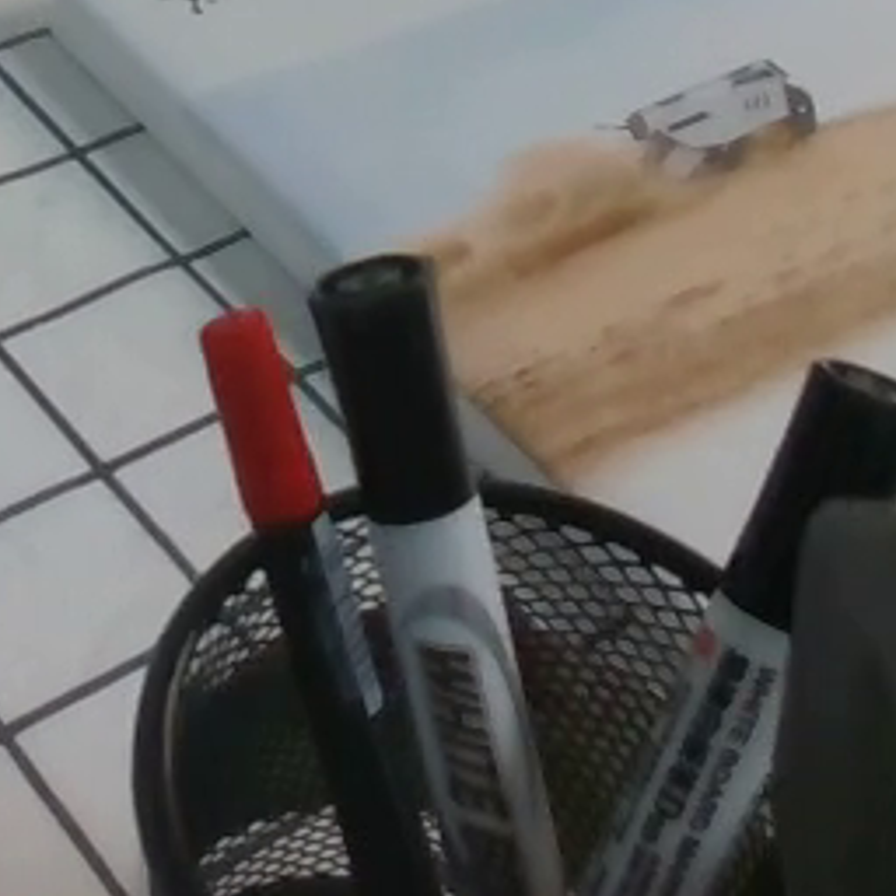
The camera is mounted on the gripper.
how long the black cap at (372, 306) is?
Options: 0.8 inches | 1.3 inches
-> 1.3 inches
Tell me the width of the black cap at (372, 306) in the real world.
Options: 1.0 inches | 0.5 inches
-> 0.5 inches
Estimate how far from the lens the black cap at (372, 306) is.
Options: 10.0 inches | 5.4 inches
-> 10.0 inches
